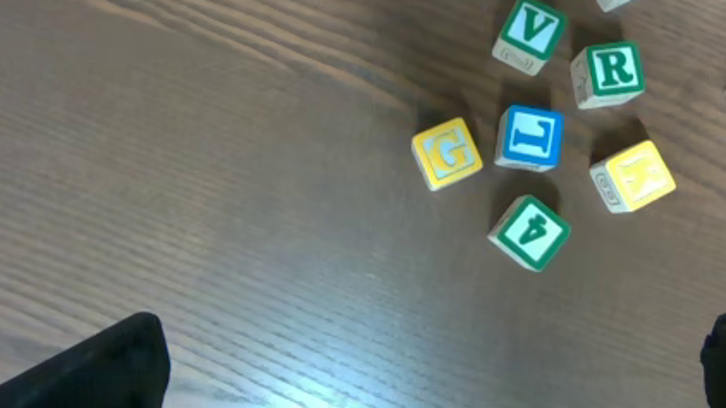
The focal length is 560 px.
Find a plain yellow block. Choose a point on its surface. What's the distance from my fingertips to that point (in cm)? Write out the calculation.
Where the fingertips would meet: pixel (424, 349), depth: about 9.5 cm
Plain yellow block: pixel (444, 148), depth: about 30.0 cm
Forward = object depth - fingertip depth = 30.0 - 9.5 = 20.5 cm
Right of the fingertips: about 0.9 cm
Down from the fingertips: about -3.5 cm
Distance = sqrt(forward^2 + right^2 + down^2) = sqrt(20.5^2 + 0.9^2 + (-3.5)^2) = 20.8 cm
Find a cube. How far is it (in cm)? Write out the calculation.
Location: (532, 233)
Edges: (504, 213), (556, 253)
Size in pixels = sqrt((556 - 504)^2 + (253 - 213)^2) = 66 px
True size: about 3.4 cm
Depth = focal length * true size / size in pixels = 560 * 3.4 / 66 = 28.8 cm
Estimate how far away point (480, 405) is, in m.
0.31
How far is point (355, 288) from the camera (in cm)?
31.6
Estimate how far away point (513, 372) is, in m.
0.31
